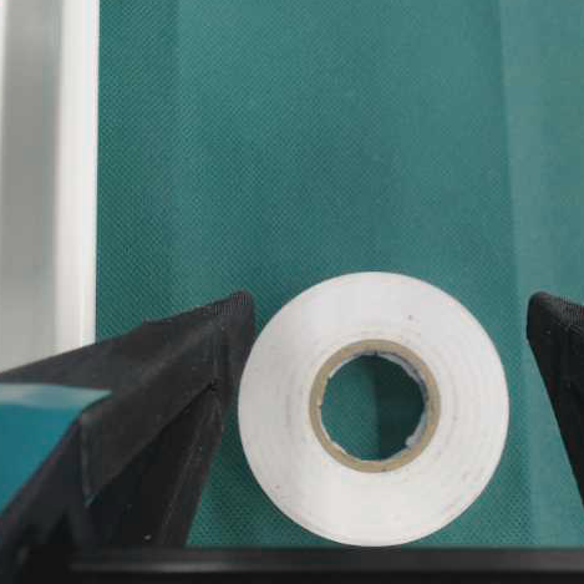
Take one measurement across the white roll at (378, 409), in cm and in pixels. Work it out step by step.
True span ≈ 7.5 cm
Edge pixels: (238, 409), (507, 409)
Span in the image = 507 − 238 = 269 px
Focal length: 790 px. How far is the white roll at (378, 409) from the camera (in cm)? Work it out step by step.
Distance from the camera = focal length × true span ÷ span in the image = 790 × 7.5 ÷ 269 = 22.0 cm
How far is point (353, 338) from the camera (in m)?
0.225
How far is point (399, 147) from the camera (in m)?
0.254
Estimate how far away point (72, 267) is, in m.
0.193
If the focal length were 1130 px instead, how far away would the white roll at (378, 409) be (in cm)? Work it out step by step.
Distance from the camera = focal length × true span ÷ span in the image = 1130 × 7.5 ÷ 269 = 31.5 cm
